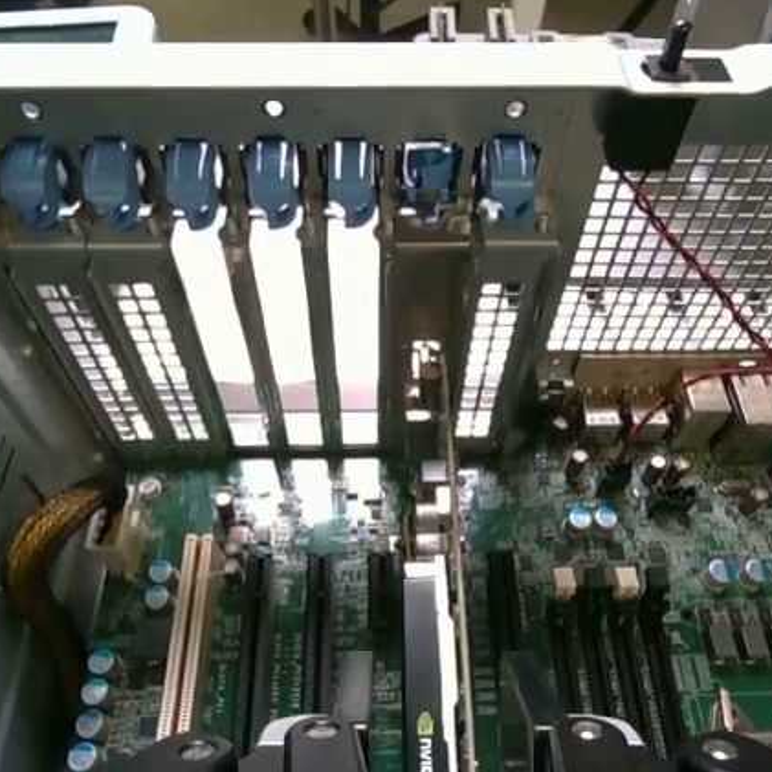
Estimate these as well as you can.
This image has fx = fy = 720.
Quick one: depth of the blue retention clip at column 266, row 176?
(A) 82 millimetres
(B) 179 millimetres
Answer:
B
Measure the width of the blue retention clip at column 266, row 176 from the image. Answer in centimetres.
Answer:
1.4 centimetres
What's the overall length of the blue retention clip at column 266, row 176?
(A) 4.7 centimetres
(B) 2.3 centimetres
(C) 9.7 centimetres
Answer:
B
